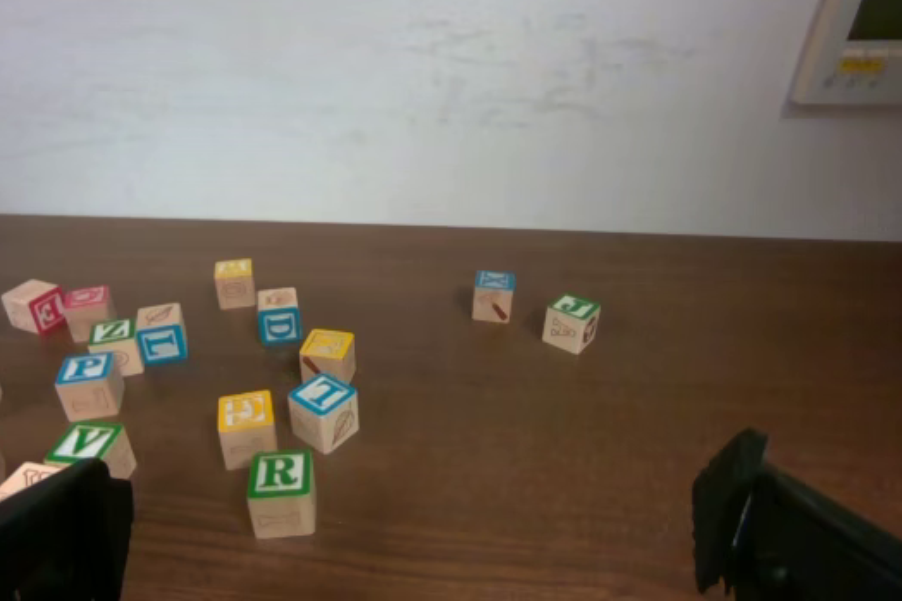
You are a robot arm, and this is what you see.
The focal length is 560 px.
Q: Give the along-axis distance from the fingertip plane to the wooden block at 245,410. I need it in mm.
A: roughly 190mm
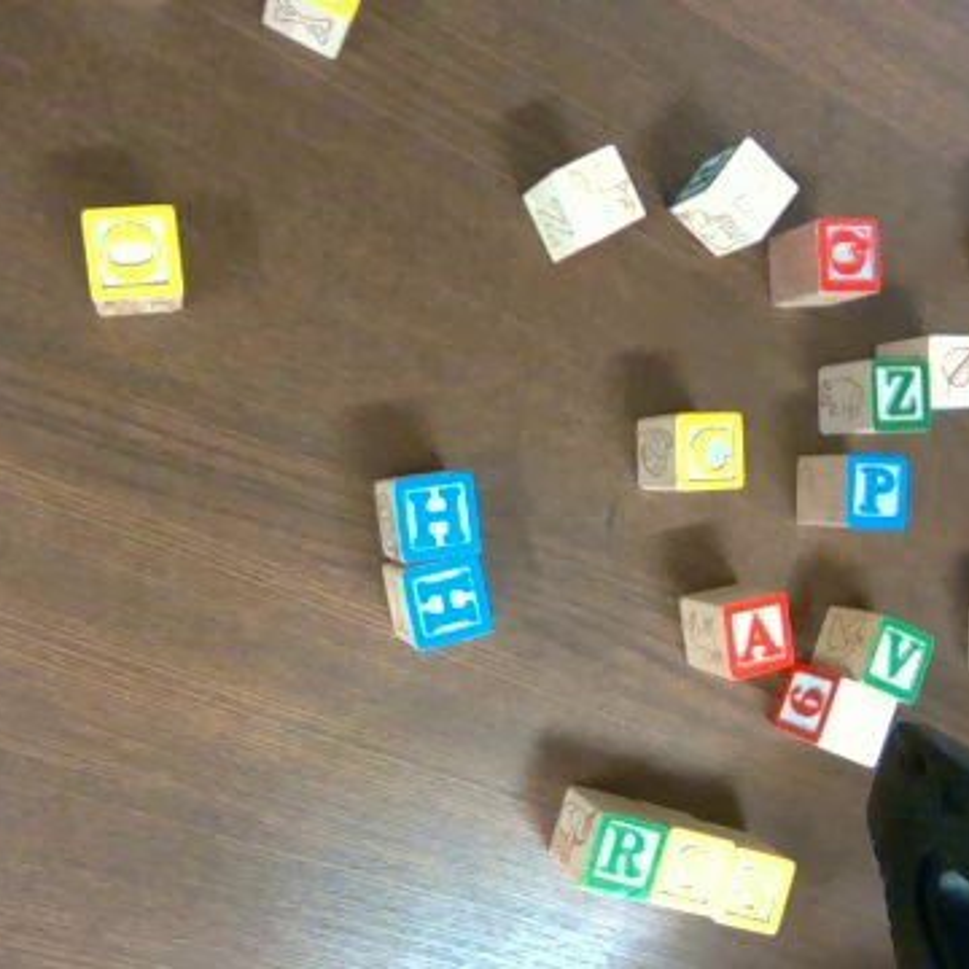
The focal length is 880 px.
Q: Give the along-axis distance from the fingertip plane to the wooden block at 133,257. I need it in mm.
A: roughly 223mm
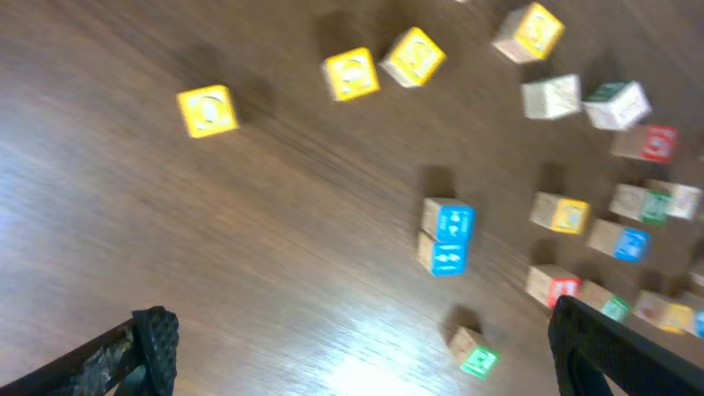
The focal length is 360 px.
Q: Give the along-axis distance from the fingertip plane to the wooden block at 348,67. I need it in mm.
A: roughly 198mm
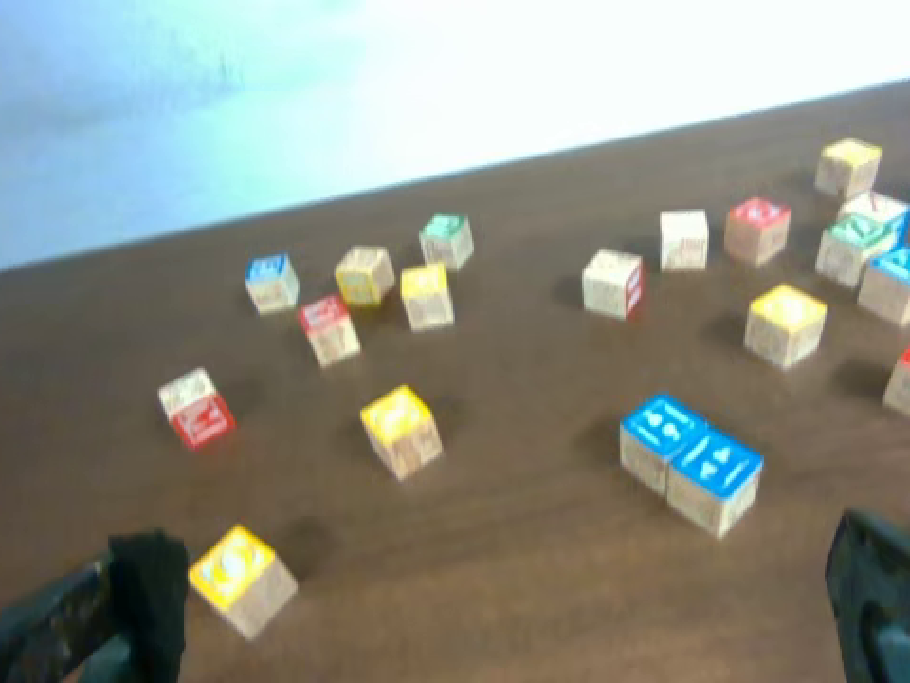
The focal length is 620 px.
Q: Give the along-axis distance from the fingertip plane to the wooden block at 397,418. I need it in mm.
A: roughly 207mm
